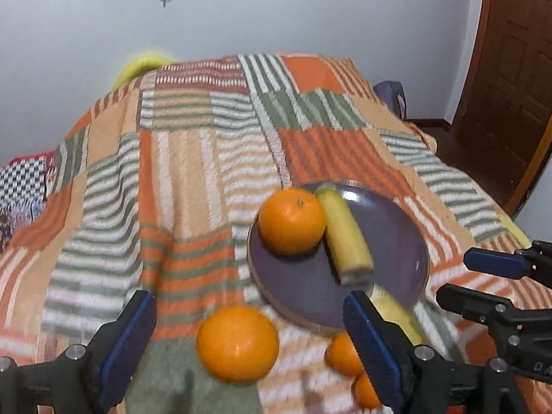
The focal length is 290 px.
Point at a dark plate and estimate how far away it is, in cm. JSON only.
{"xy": [302, 288], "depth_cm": 25.5}
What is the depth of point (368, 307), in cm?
9.8
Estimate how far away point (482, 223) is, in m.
0.308
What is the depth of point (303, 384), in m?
0.197
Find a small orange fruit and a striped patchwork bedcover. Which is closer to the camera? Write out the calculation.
Small orange fruit: pixel (292, 217), depth ≈ 26.2 cm
Striped patchwork bedcover: pixel (150, 194), depth ≈ 31.4 cm
Comparison: 26.2 < 31.4
Closer to the camera: small orange fruit
